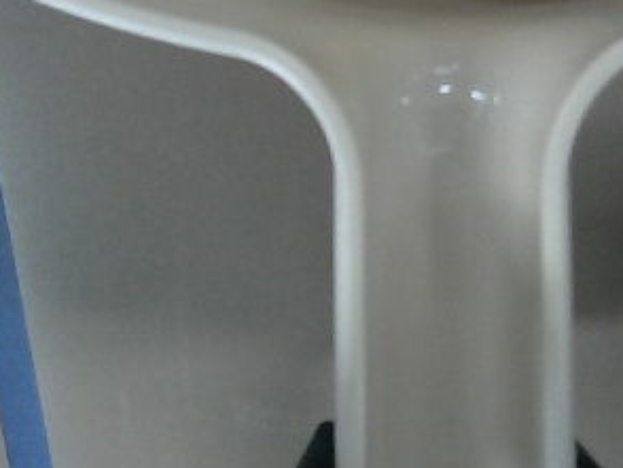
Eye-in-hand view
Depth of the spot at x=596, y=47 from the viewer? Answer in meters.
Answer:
About 0.136 meters from the camera.
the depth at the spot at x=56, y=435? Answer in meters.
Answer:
About 0.217 meters.
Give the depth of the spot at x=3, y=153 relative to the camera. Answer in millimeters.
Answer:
Estimated at 203 millimeters.
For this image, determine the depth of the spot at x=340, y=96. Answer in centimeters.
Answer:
14.1 centimeters, roughly.
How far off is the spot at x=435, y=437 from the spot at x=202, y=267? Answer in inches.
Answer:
Roughly 3.1 inches in a straight line.
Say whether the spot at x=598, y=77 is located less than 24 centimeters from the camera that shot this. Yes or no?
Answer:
yes
